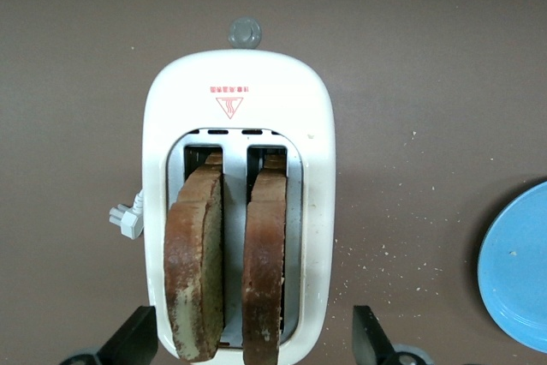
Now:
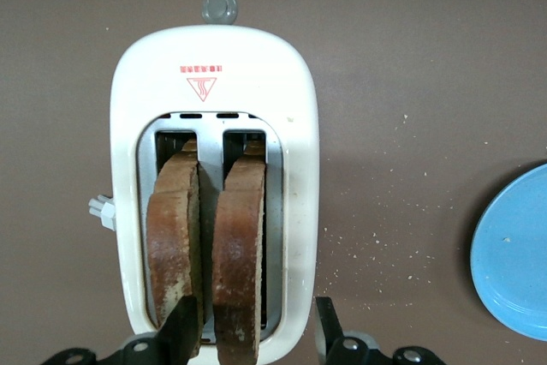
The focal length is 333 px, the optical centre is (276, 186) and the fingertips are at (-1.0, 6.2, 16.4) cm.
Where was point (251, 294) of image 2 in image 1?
[277, 297]
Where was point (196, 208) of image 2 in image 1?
[216, 218]
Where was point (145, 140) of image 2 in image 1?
[175, 153]
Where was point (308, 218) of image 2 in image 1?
[325, 228]
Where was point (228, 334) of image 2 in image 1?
[255, 334]
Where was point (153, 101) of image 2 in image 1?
[184, 117]
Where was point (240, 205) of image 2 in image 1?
[267, 214]
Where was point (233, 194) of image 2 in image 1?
[260, 204]
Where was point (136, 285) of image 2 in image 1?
[161, 291]
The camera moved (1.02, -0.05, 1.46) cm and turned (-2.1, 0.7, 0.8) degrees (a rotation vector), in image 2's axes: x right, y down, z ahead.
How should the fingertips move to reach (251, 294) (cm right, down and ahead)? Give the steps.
Match in image 1: (277, 297)
Lens distortion: small
Without the rotation = (277, 297) rotated by (2.1, -0.7, -0.8) degrees = (274, 284)
Parallax in x = 274 - 251 = 23 px
Pixels from centre = 274 - 276 = -2 px
Depth = (focal length * move right - pixels from centre * move ahead) / parallax = (333 * 1.02 - (-2) * 1.46) / 23 = (339.66 - (-2.92)) / 23 = 342.58 / 23 = 14.9 cm
Right of the camera = (x - centre x) * depth / focal length = (251 - 276) * 14.9 / 333 = -1.1 cm
Down from the camera = (y - centre y) * depth / focal length = (294 - 186) * 14.9 / 333 = 4.8 cm
Offset = (right, down, depth) - fingertips = (-1.1, 4.8, 14.9) - (-1.0, 6.2, 16.4) = (-0.1, -1.4, -1.5) cm
Would closing now pinch that exact spot? maybe
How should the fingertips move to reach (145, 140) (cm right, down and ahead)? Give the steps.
Match in image 1: (175, 153)
Lens distortion: small
Without the rotation = (175, 153) rotated by (2.1, -0.7, -0.8) degrees = (170, 142)
Parallax in x = 170 - 145 = 25 px
Pixels from centre = 170 - 276 = -106 px
Depth = (focal length * move right - pixels from centre * move ahead) / parallax = (333 * 1.02 - (-106) * 1.46) / 25 = (339.66 - (-154.76)) / 25 = 494.42 / 25 = 19.8 cm
Right of the camera = (x - centre x) * depth / focal length = (145 - 276) * 19.8 / 333 = -7.8 cm
Down from the camera = (y - centre y) * depth / focal length = (140 - 186) * 19.8 / 333 = -2.7 cm
Offset = (right, down, depth) - fingertips = (-7.8, -2.7, 19.8) - (-1.0, 6.2, 16.4) = (-6.8, -8.9, 3.4) cm
Would closing now pinch that exact spot? no
